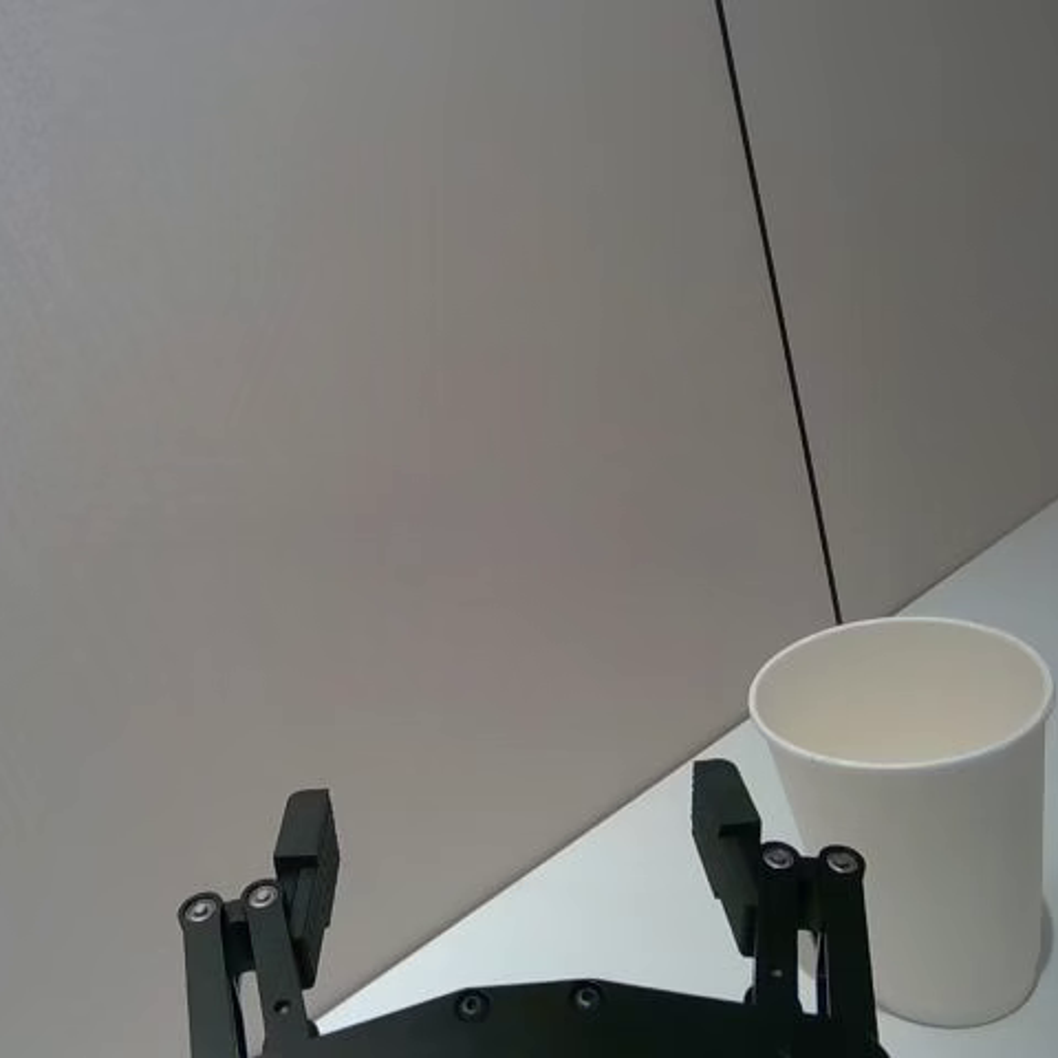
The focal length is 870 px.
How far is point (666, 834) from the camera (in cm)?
41.4
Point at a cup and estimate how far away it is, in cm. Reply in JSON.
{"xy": [907, 816], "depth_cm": 24.5}
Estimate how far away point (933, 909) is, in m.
0.258
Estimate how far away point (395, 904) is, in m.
0.389
